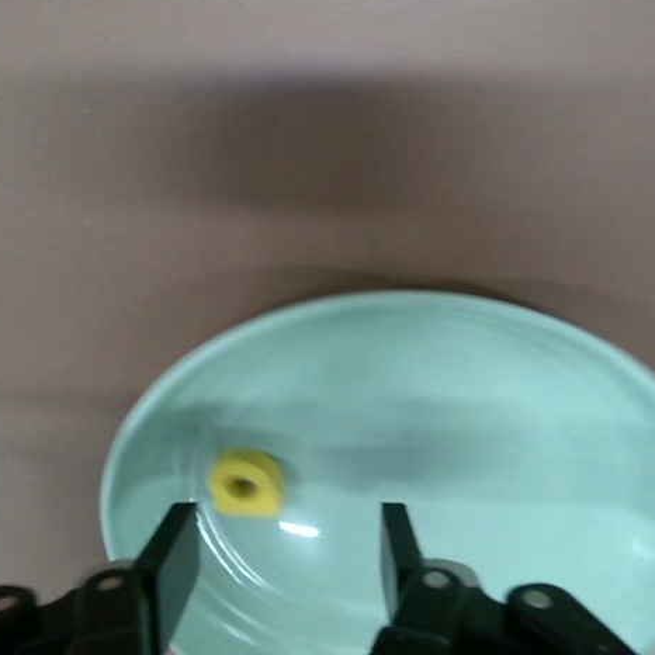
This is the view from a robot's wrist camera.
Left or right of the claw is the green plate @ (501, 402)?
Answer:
right
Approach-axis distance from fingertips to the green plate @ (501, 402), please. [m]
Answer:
0.011 meters
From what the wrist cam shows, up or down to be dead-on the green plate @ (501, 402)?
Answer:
up
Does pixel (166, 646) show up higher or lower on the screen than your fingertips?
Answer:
lower
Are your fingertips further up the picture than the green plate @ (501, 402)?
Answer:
no
